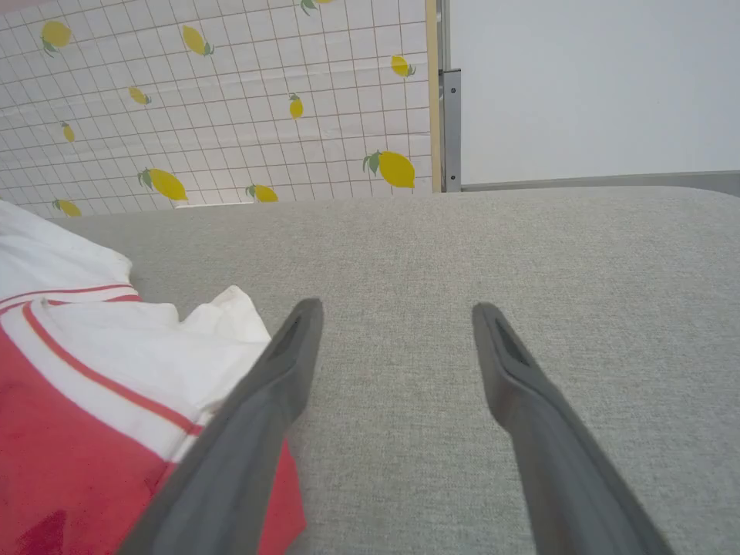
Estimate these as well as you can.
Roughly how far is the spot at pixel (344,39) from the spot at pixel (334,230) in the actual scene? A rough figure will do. I'd say 0.58 metres.
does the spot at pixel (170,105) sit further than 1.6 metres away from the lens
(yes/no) no
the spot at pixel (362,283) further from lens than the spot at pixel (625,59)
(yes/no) no
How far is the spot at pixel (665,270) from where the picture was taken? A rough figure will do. 0.24 metres or so.
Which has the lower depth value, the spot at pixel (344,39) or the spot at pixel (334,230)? That's the spot at pixel (334,230).
